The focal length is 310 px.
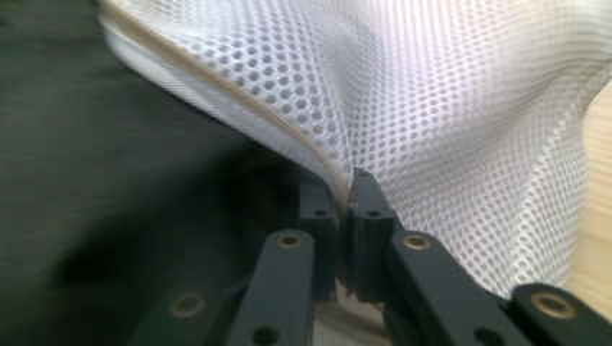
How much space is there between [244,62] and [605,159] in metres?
0.23

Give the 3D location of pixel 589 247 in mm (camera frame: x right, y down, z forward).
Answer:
(148, 39, 162)

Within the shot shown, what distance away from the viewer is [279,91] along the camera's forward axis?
86 millimetres

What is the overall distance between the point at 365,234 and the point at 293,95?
0.04 m

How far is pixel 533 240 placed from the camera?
130 millimetres

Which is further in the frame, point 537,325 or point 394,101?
point 394,101

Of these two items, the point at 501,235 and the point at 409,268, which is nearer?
the point at 409,268

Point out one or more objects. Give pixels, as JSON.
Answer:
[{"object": "mesh bag", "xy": [446, 108]}]

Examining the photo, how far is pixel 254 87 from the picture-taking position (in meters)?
0.08

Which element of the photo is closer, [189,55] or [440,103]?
[189,55]

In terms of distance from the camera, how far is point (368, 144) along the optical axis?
0.382ft

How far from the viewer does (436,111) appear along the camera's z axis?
121 mm

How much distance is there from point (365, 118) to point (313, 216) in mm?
59

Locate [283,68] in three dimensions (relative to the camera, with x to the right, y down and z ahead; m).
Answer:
(-0.006, -0.029, 0.087)

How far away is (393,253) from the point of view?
67 millimetres

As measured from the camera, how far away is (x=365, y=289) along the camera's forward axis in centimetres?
8.0

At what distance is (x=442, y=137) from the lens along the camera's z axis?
118mm

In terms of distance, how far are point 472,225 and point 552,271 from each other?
1.54 inches
